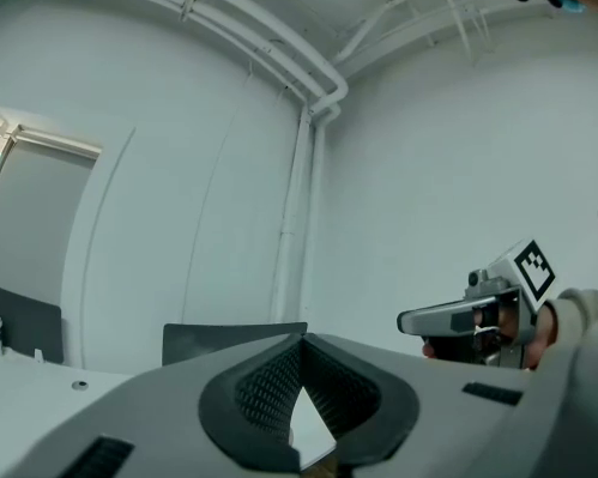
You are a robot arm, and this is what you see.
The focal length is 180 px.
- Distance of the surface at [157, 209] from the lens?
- 74.0 cm
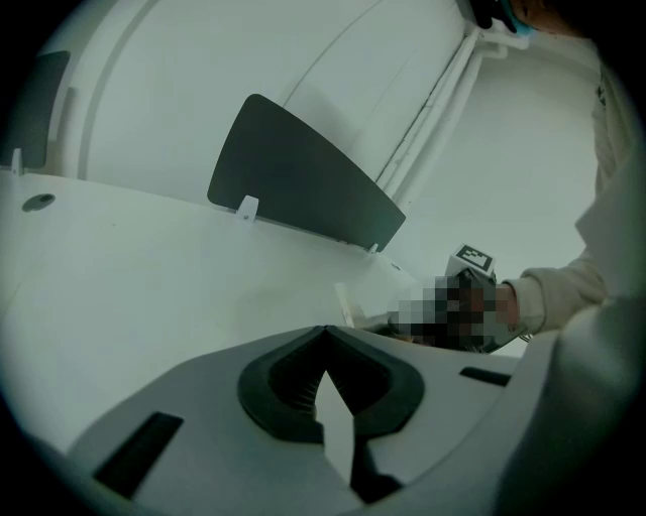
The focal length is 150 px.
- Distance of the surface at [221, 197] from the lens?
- 28.1 cm
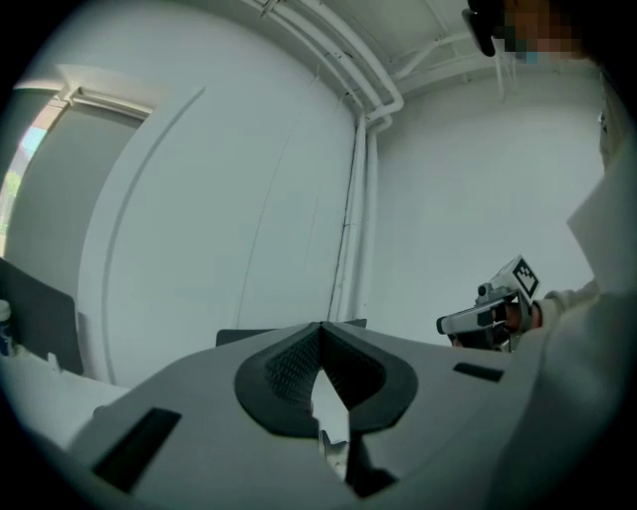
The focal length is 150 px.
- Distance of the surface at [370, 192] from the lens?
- 112.3 cm
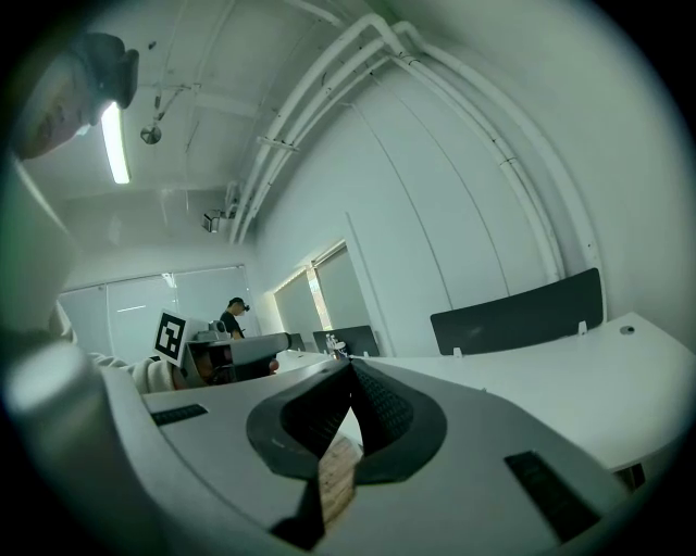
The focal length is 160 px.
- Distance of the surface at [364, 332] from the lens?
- 114.4 cm
